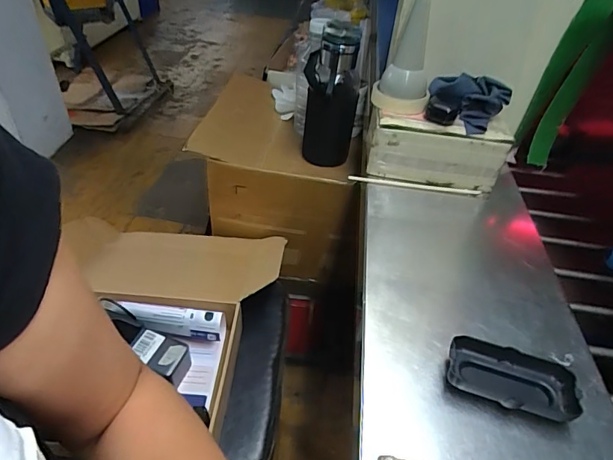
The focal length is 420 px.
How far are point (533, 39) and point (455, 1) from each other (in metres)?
0.173

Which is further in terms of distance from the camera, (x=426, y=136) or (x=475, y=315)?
(x=426, y=136)

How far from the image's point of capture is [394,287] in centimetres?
47.8

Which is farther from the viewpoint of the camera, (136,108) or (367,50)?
(136,108)

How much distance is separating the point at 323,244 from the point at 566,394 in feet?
1.879

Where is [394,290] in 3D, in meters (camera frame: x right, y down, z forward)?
(0.099, 0.069, 0.475)

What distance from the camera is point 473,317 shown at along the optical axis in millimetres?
459

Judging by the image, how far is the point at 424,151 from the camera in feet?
2.005

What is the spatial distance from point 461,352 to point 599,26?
1.657ft

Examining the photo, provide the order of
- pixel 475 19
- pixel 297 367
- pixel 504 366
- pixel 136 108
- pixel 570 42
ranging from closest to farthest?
1. pixel 504 366
2. pixel 475 19
3. pixel 570 42
4. pixel 297 367
5. pixel 136 108

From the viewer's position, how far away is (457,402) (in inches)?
14.97

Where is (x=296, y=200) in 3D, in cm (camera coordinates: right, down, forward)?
(-2.0, -5.8, 82.2)

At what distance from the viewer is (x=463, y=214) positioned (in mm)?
665

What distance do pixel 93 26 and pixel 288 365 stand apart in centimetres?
212.0

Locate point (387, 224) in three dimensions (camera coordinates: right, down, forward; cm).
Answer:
(13.8, -1.0, 71.6)

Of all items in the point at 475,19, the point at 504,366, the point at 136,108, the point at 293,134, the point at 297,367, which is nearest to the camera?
the point at 504,366

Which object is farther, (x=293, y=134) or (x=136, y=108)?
(x=136, y=108)

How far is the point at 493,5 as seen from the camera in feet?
1.794

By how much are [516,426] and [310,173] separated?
557 millimetres

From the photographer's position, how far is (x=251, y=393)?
1.962ft

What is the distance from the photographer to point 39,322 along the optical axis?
0.185 m

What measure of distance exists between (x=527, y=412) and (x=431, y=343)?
9.9cm

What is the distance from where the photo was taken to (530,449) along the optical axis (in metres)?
0.356
